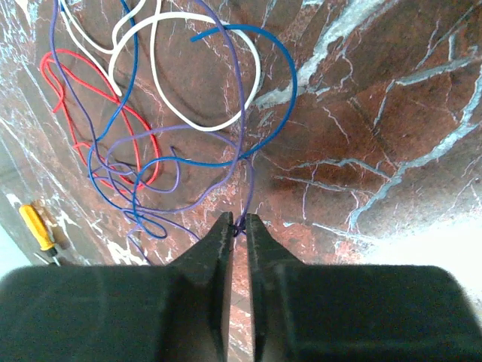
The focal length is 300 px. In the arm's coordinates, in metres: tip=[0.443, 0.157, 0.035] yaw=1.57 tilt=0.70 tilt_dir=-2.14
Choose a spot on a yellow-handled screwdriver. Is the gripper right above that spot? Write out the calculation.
Yellow-handled screwdriver: pixel (34, 222)
Spot straight below the gripper: (255, 200)
Gap right in the picture ≈ -0.374 m
Gap up in the picture ≈ -0.172 m
Picture right, in the arm's axes = (cos(yaw), sin(yaw)) = (cos(1.57), sin(1.57)) = (0.001, 1.000)
Picture up, in the arm's axes = (-sin(yaw), cos(yaw)) = (-1.000, 0.001)
Move = gap right × picture right + gap up × picture up = -0.374 × (0.001, 1.000) + (-0.172) × (-1.000, 0.001) = (0.172, -0.374) m
Target = tip + move = (0.443, 0.157) + (0.172, -0.374) = (0.615, -0.217) m
Length of the move = √(0.172² + (-0.374)²) = 0.412 m
Lined up (within 0.02 m)? 0.412 ≥ 0.02, so no
